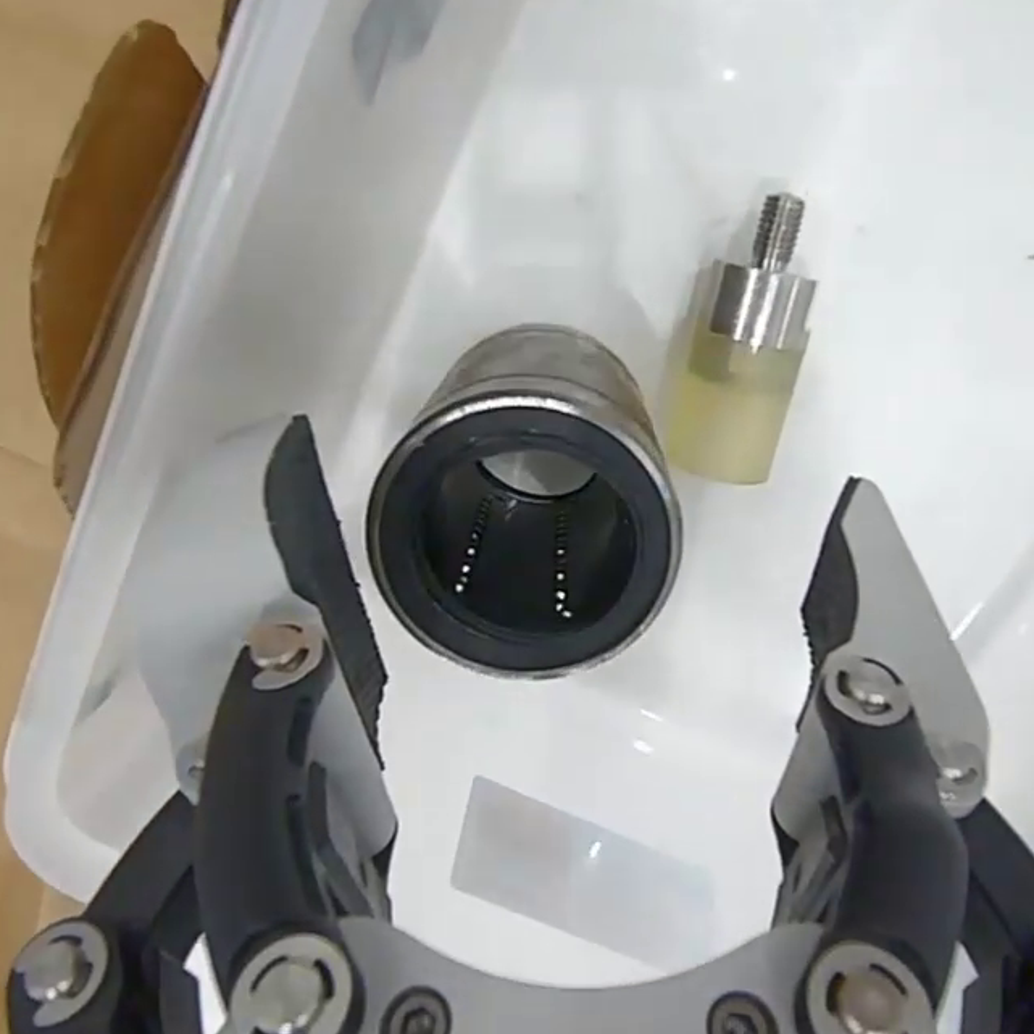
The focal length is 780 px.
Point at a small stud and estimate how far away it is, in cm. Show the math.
Location: (742, 366)
Opposite edges: (702, 478), (785, 193)
Span in the image = sqrt((785 - 702)^2 + (478 - 193)^2) = 297 px
Actual span: about 6.2 cm
Distance from the camera = focal length * actual span / span in the image = 780 * 6.2 / 297 = 16.3 cm
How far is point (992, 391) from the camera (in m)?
0.187
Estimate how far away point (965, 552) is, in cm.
20.3
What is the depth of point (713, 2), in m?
0.155
